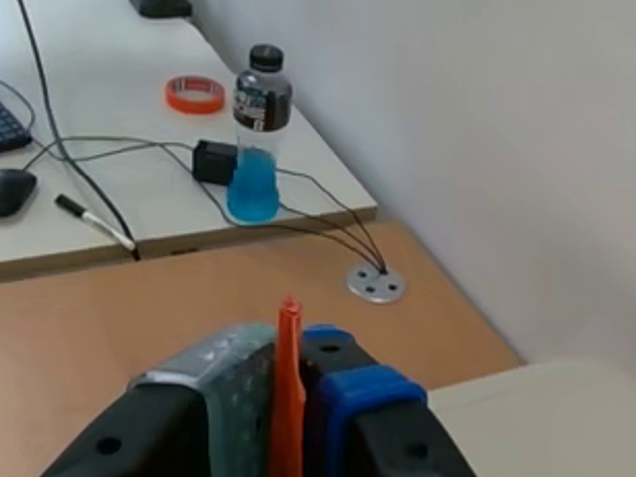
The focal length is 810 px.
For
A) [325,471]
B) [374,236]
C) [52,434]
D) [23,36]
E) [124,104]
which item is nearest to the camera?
[325,471]

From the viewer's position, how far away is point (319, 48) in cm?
130.0

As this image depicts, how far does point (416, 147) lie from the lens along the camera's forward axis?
1089mm

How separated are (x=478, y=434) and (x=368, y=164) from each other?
2.333 ft

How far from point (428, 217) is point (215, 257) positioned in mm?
285

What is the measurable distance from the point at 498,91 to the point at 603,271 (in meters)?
0.246

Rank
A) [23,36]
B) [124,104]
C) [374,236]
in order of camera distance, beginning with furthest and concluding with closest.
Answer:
[23,36], [124,104], [374,236]

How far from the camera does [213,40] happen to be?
1.720 meters

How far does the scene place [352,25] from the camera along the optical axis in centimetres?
120.2

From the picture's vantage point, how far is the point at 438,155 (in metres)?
1.046

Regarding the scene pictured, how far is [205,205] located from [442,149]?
0.319 metres

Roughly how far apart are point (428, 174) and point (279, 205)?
204 millimetres

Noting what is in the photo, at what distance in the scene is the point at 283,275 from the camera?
3.323 feet

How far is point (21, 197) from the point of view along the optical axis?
40.84 inches

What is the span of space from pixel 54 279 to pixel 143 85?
488 millimetres

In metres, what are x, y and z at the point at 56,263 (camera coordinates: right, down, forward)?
(-0.310, 0.031, 0.982)

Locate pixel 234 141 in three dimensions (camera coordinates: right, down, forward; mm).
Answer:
(-122, -140, 1230)

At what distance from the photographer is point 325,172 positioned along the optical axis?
1.206 m

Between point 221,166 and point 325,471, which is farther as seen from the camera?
point 221,166

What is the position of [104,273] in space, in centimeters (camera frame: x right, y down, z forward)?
(-25.2, 4.3, 97.4)

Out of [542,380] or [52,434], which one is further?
[52,434]

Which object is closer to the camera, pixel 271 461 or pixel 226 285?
pixel 271 461

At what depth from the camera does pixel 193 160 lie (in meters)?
1.137
